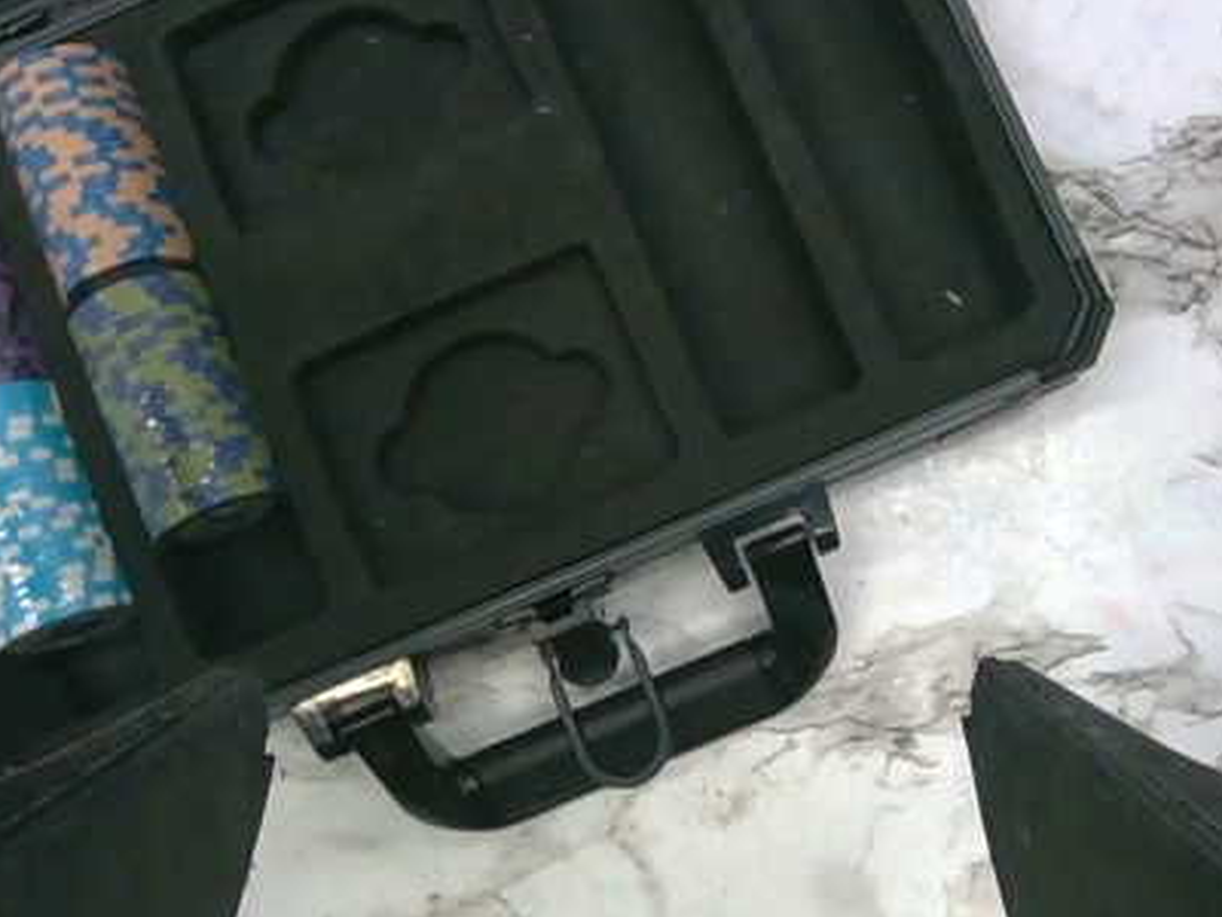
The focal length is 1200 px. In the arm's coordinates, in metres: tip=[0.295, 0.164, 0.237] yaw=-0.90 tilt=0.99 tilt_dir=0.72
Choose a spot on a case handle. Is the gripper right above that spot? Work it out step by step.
Case handle: at (685, 707)
Spot straight below the gripper: (709, 687)
Error right in the image ≈ -0.007 m
Error up in the image ≈ -0.005 m
Image right, in the arm's axes = (cos(yaw), sin(yaw)) = (cos(-0.90), sin(-0.90)) = (0.622, -0.783)
Image up, in the arm's axes = (-sin(yaw), cos(yaw)) = (0.783, 0.622)
Move = error right × image right + error up × image up = -0.007 × (0.622, -0.783) + (-0.005) × (0.783, 0.622) = (-0.008, 0.002) m
Goal = tip + move = (0.295, 0.164) + (-0.008, 0.002) = (0.287, 0.166) m
Length of the move = √((-0.008)² + 0.002²) = 0.008 m
Lined up (within 0.02 m)? 0.008 < 0.02, so yes
